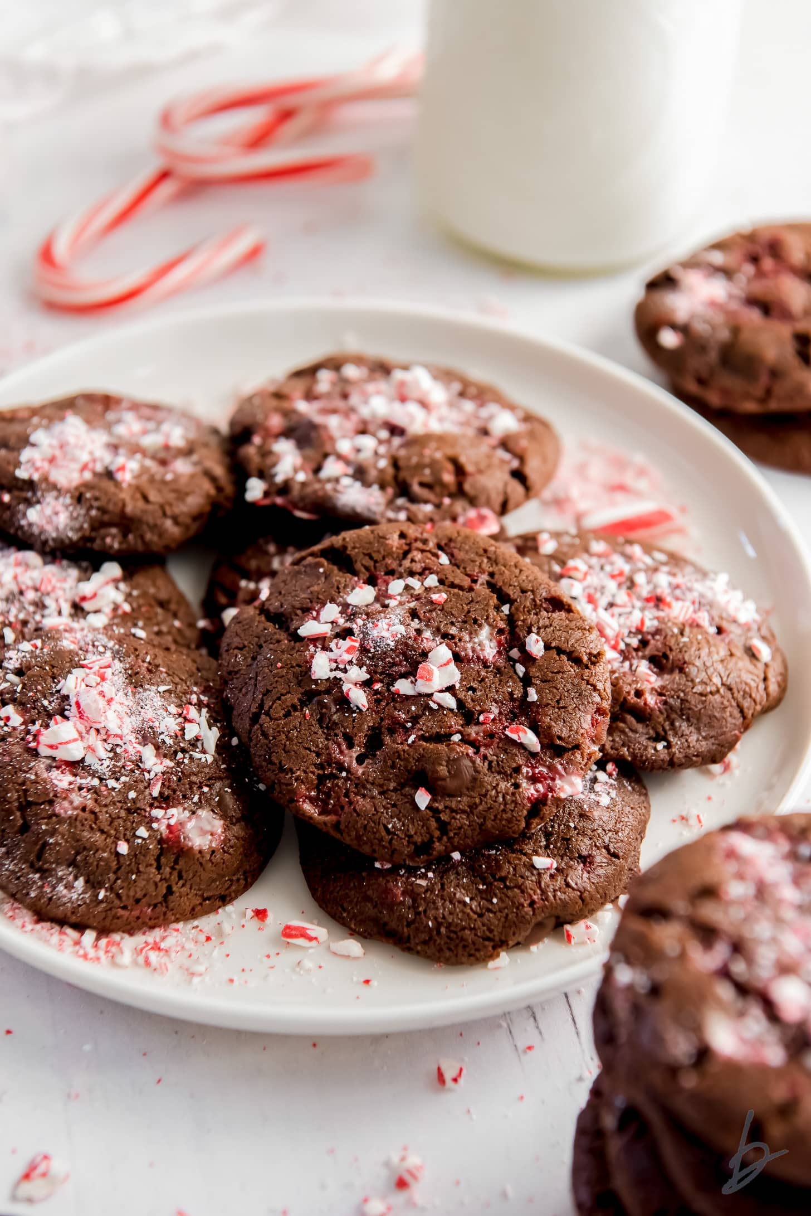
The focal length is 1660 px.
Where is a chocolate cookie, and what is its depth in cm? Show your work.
Position in the image: (418, 688)
Opposite edges: (221, 659), (607, 717)
Span in pixels = √((607 − 221)² + (717 − 659)²) = 390 px
Physical span ≈ 7.3 cm
Distance = focal length × physical span ÷ span in pixels = 1660 × 7.3 ÷ 390 = 31.1 cm
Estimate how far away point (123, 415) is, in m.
0.361
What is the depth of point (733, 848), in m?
0.261
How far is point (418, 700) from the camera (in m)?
0.308
